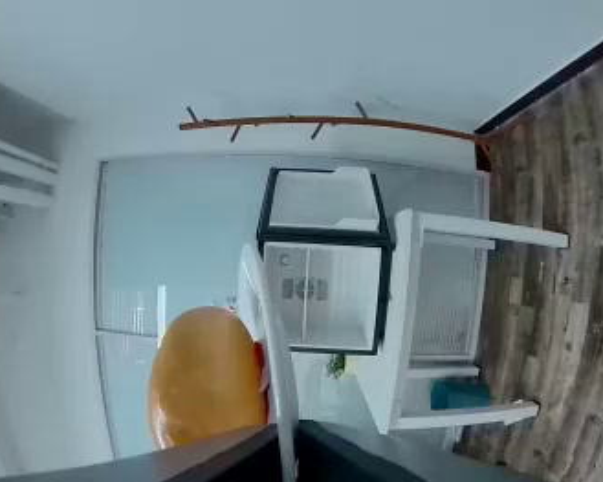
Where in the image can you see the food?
(206, 374)

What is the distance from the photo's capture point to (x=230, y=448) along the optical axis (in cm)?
7.3

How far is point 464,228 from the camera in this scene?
860 mm

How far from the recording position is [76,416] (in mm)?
1369

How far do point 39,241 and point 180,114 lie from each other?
1.238 metres

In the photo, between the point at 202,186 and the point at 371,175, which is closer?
the point at 371,175

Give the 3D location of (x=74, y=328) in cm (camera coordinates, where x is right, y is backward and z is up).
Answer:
(-145.4, -140.3, -51.2)

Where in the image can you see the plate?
(274,371)

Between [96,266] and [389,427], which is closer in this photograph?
[389,427]

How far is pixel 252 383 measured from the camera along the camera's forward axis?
112 mm

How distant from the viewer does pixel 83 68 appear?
99.5cm

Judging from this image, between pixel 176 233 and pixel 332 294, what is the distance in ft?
3.008

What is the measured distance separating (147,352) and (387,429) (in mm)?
1368

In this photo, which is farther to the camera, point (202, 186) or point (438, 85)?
point (202, 186)

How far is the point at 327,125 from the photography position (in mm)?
1451

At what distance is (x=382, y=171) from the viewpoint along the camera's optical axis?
1465 millimetres

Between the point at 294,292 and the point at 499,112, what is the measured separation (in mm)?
1411

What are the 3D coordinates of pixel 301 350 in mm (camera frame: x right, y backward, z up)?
(1, -925, -387)

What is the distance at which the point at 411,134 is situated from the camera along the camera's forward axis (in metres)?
1.458
